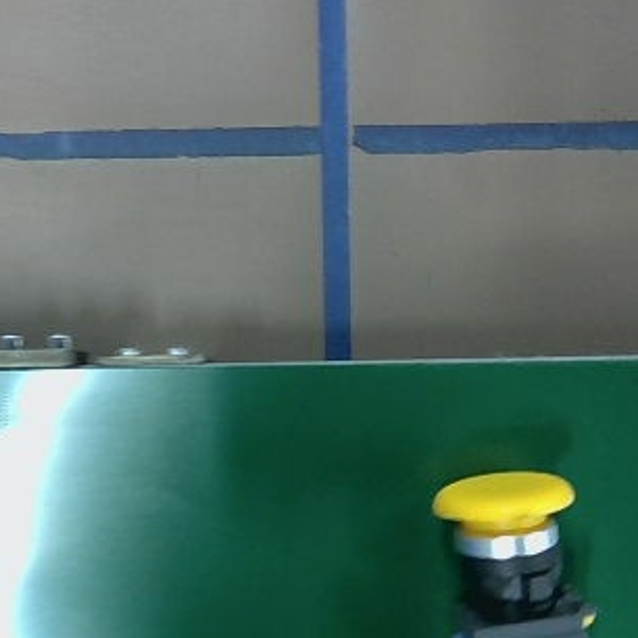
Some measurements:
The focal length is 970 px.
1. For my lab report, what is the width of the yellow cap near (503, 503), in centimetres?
~2 centimetres
